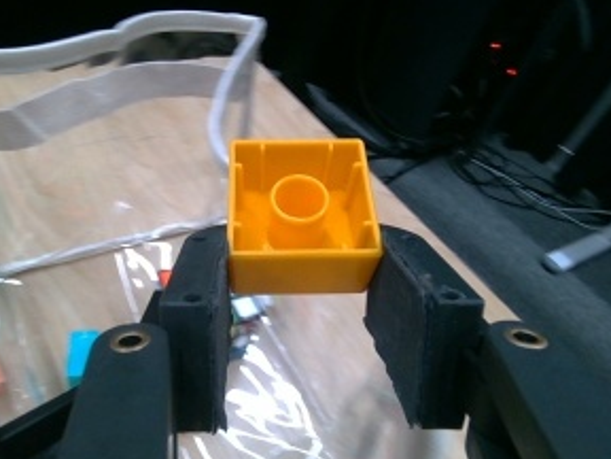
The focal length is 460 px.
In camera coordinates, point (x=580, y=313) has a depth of 1.50 m.
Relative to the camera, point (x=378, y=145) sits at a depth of 1.80 m.
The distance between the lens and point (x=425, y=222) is 1.61 m.
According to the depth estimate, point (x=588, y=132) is 1.92 m from the camera.
